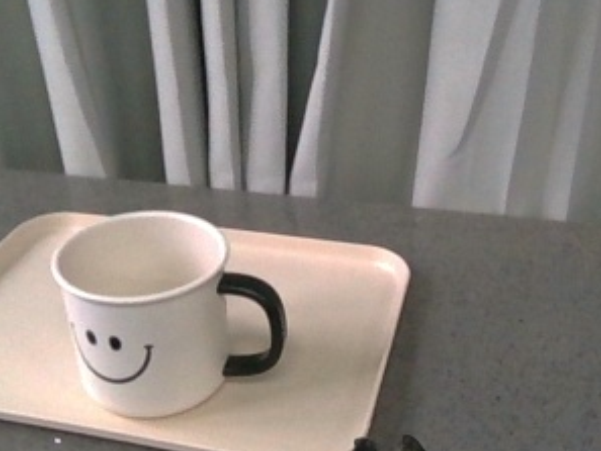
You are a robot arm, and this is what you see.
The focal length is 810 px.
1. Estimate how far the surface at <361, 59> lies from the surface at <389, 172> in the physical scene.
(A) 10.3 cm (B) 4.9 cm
A
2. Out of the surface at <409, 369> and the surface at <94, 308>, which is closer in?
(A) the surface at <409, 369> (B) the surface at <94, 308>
B
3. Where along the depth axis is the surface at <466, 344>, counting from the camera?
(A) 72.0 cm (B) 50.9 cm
B
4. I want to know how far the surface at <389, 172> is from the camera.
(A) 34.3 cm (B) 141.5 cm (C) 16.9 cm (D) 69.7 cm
D
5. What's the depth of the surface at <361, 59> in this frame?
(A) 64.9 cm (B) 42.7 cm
A
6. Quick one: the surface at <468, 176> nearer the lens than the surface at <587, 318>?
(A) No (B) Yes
A
